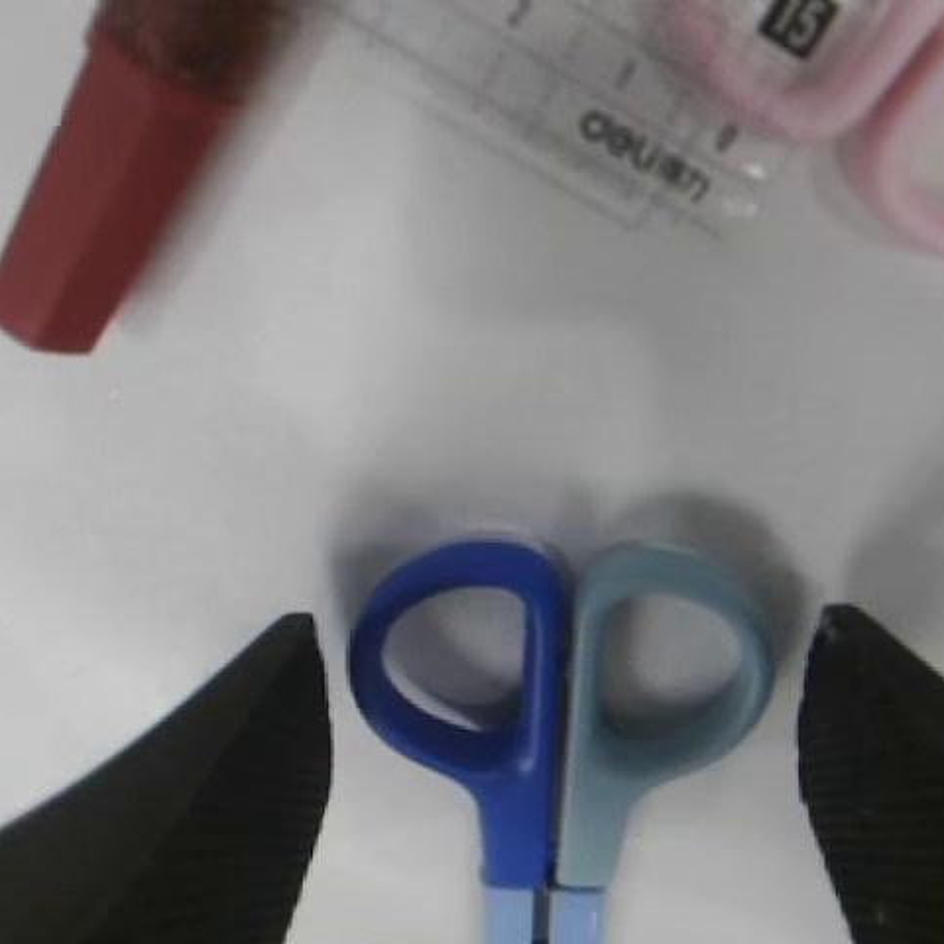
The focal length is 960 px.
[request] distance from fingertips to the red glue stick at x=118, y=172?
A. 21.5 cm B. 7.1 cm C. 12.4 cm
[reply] B
